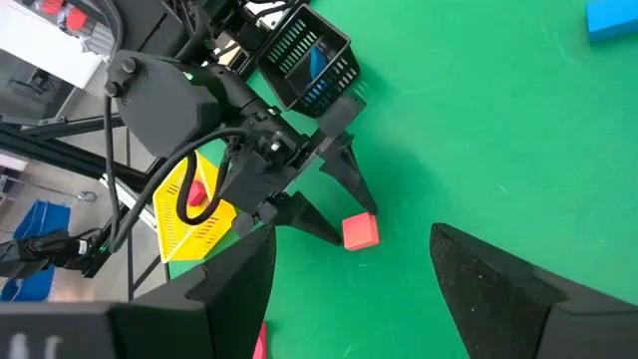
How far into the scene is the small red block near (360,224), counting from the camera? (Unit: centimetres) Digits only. 30.5
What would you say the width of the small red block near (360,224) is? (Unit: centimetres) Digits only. 3.2
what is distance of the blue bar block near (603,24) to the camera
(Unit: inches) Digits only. 9.3
